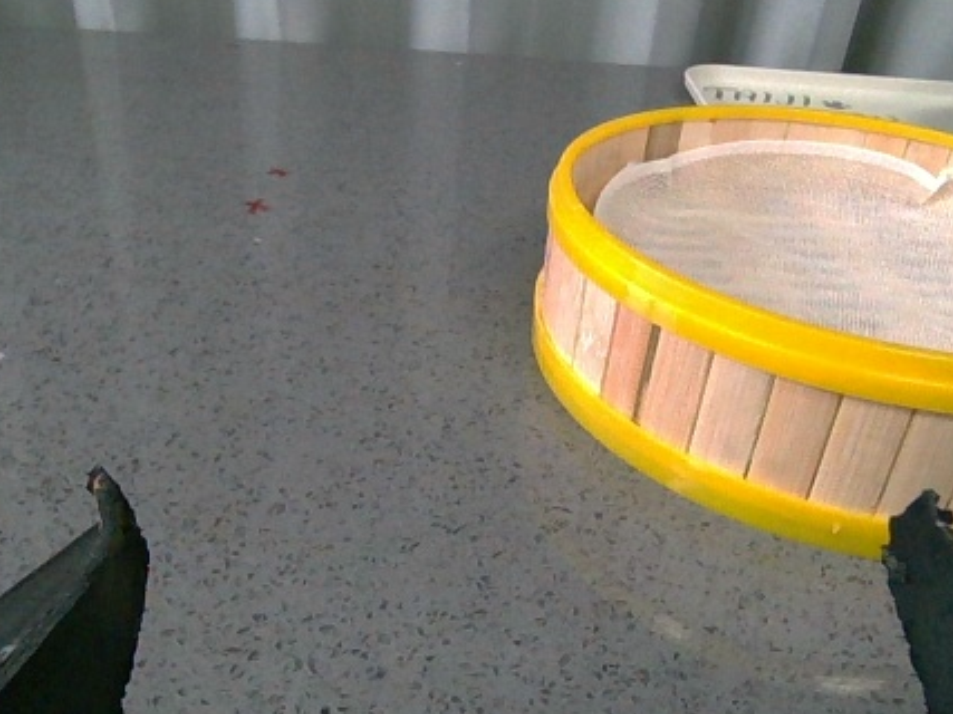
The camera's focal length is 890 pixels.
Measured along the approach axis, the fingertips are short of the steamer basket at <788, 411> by 4.9 inches.
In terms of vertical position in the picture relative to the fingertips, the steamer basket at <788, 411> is further up.
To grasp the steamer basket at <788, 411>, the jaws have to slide right.
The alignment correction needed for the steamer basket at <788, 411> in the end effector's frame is 3.5 inches to the right and 2.6 inches down.
